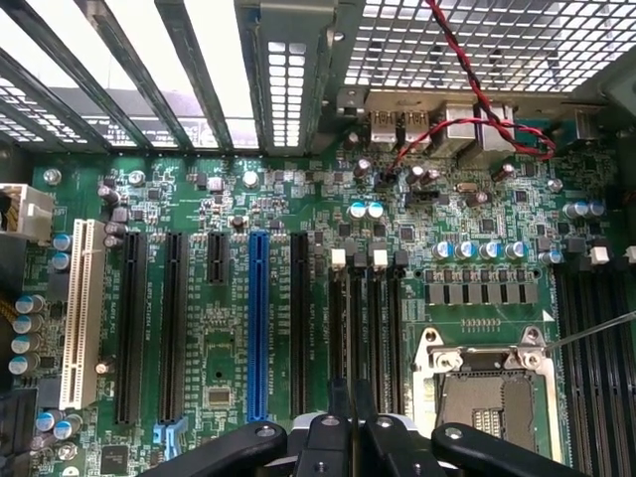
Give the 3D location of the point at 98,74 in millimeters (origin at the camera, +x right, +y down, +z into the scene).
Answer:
(-76, -59, 135)

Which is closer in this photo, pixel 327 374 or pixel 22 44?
pixel 22 44

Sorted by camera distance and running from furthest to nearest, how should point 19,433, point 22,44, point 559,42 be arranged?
point 19,433 > point 559,42 > point 22,44

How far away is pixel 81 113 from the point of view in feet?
0.539

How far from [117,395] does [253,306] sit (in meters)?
0.074

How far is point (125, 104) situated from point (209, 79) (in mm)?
43

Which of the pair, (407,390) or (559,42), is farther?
(407,390)

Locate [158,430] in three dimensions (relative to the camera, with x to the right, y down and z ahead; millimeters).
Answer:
(-70, 83, 172)

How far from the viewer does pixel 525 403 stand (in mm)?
201

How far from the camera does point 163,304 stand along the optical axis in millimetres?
192

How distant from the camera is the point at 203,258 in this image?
20.0cm

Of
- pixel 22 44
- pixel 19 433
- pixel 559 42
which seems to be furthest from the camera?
pixel 19 433

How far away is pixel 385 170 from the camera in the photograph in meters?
0.213

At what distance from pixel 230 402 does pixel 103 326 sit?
72 mm

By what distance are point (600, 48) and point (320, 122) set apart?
0.404 ft

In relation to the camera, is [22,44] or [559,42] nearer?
[22,44]

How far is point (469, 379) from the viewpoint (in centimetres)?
20.0

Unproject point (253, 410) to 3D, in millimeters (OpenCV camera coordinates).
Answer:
(-30, 79, 183)

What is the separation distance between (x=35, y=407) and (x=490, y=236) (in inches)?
9.54

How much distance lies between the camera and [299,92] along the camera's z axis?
14.6 centimetres

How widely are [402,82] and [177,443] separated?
0.196 m

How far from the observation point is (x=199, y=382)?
0.191 meters

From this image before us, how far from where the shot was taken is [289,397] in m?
0.193
